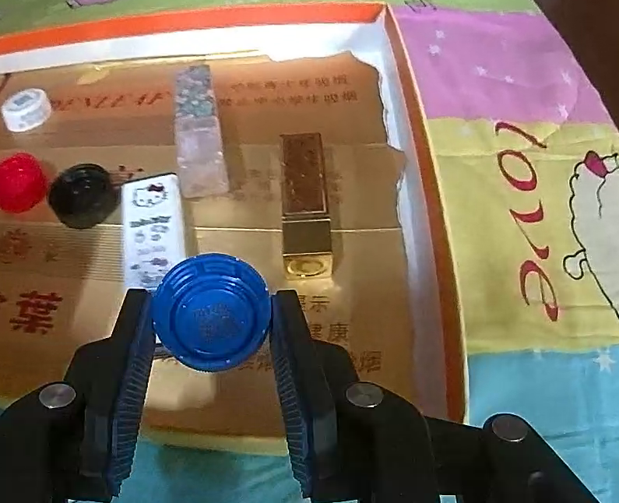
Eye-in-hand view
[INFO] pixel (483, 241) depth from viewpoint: 19.6 centimetres
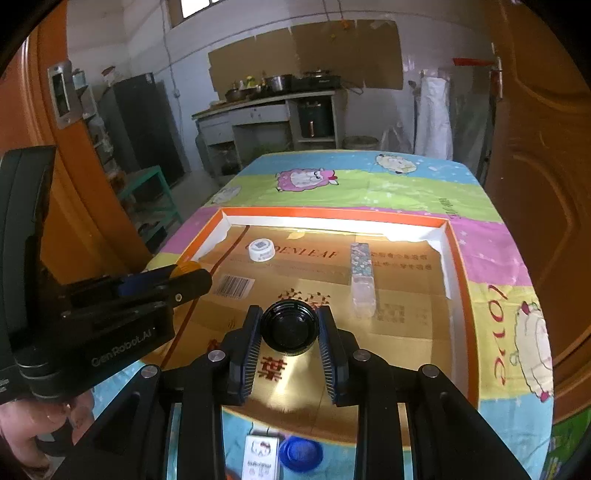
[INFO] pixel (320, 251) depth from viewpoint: 25.8 centimetres
